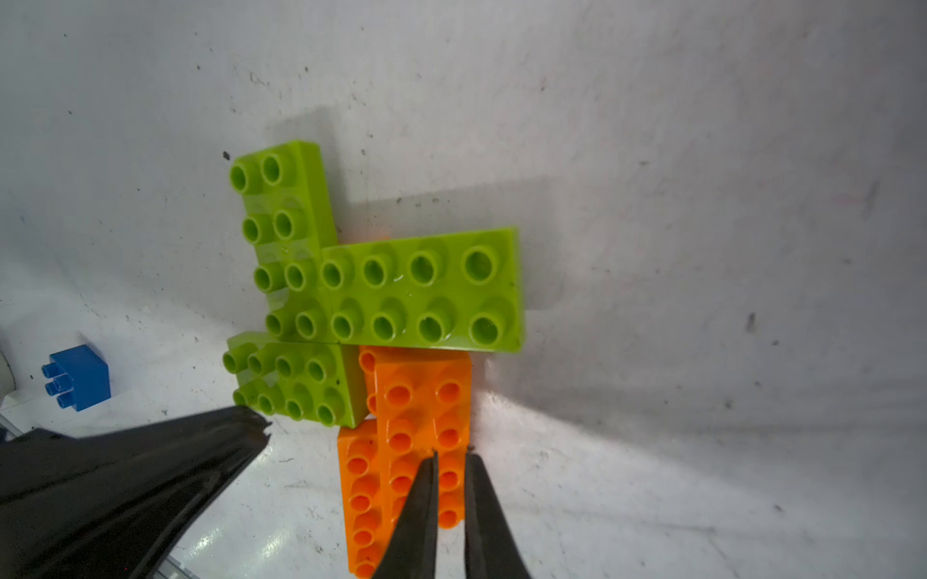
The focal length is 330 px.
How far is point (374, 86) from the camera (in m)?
0.11
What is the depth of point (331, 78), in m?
0.11
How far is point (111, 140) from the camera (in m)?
0.17
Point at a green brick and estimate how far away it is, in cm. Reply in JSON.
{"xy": [278, 177], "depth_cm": 10.2}
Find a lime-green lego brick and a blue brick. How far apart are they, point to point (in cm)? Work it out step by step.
Lime-green lego brick: at (301, 380), depth: about 12.2 cm
Blue brick: at (78, 372), depth: about 22.7 cm
Offset in the image plane: about 20.7 cm
Depth offset = 22.7 - 12.2 = 10.5 cm
Total distance = sqrt(offset in the image plane^2 + depth offset^2) = sqrt(20.7^2 + 10.5^2) = 23.2 cm
